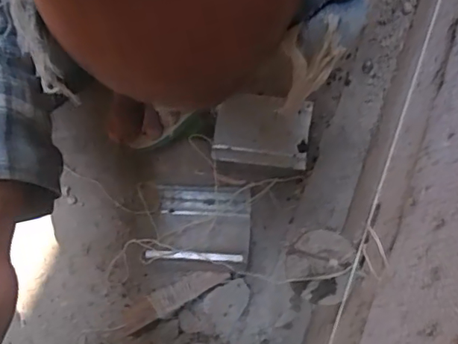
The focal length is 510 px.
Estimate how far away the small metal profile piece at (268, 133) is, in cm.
51.0
